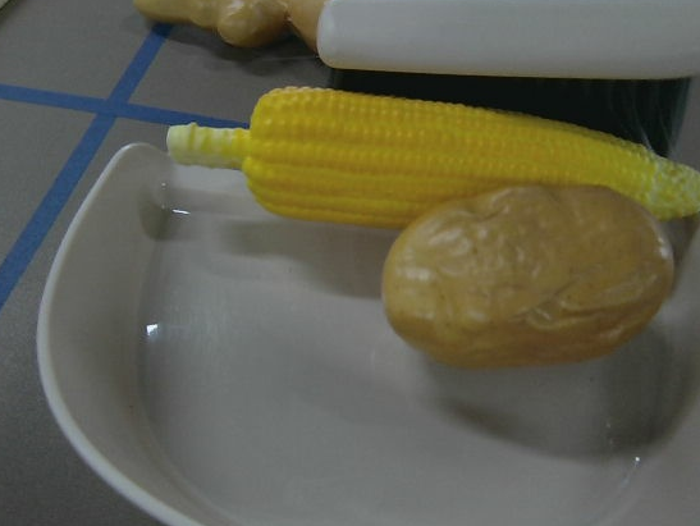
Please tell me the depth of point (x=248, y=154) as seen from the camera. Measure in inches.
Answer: approximately 8.0 in
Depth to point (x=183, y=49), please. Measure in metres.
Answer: approximately 0.317 m
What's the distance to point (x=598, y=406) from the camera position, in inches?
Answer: approximately 8.2 in
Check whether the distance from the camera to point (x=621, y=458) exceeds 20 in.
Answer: no
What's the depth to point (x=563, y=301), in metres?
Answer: approximately 0.168 m
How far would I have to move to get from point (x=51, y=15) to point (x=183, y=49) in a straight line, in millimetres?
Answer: approximately 79 mm
